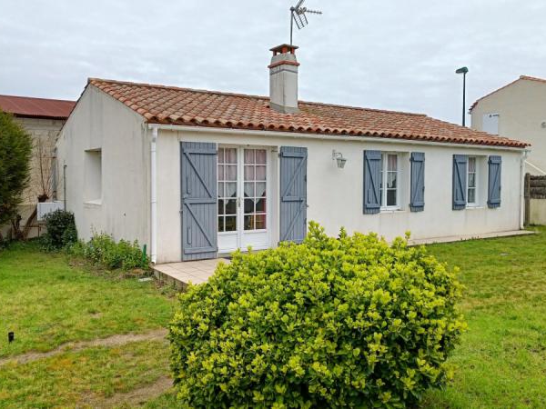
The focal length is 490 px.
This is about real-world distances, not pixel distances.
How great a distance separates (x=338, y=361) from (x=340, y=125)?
8.49 meters

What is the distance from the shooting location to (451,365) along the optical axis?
296cm

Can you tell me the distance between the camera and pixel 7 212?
1104 centimetres

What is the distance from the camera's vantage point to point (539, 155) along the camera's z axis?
759 inches

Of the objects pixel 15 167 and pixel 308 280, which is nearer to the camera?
pixel 308 280

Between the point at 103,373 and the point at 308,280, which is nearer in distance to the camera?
the point at 308,280

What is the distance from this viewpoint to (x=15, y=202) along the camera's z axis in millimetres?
11130

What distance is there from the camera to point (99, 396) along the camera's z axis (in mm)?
3728

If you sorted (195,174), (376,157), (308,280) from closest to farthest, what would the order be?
(308,280)
(195,174)
(376,157)

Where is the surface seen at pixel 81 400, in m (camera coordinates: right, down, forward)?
(-1.41, 1.44, 3.66)

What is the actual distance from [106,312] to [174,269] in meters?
1.81

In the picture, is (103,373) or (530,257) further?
(530,257)

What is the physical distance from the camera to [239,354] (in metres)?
2.64

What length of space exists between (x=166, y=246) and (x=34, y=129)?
8.43 m

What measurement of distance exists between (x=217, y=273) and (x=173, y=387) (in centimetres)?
111

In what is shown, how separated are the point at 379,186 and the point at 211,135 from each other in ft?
14.4

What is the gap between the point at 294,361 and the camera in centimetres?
251

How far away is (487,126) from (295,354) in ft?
68.8

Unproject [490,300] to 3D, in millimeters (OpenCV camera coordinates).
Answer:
(2786, 1232, 6316)

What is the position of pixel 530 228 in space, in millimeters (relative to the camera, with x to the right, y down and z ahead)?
(7903, 738, 15055)

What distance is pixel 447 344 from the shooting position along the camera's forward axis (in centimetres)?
305

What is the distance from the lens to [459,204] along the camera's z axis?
12.5 metres

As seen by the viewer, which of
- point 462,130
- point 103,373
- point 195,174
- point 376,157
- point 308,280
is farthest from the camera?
point 462,130
